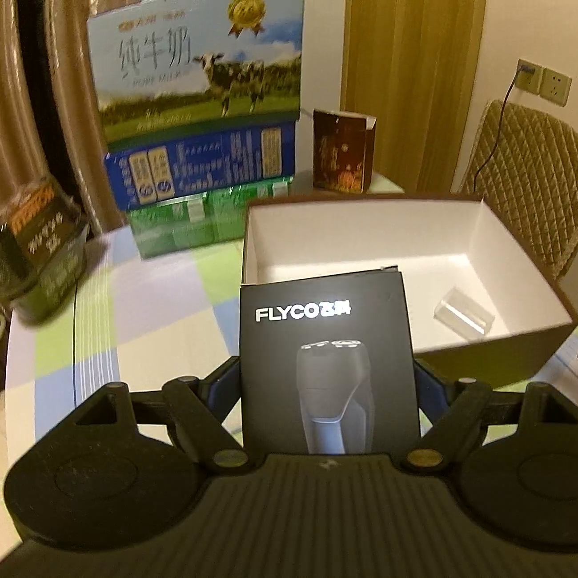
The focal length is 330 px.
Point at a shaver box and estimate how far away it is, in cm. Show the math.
Location: (328, 356)
Edges: (242, 377), (412, 361)
Size in pixels = √((412 − 242)² + (377 − 361)²) = 171 px
Physical size ≈ 6.5 cm
Depth = focal length × physical size / size in pixels = 330 × 6.5 / 171 = 12.5 cm
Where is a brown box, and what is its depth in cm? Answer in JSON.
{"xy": [444, 243], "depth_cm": 49.6}
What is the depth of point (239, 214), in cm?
49.0
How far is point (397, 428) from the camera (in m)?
0.110
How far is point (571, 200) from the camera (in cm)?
66.9
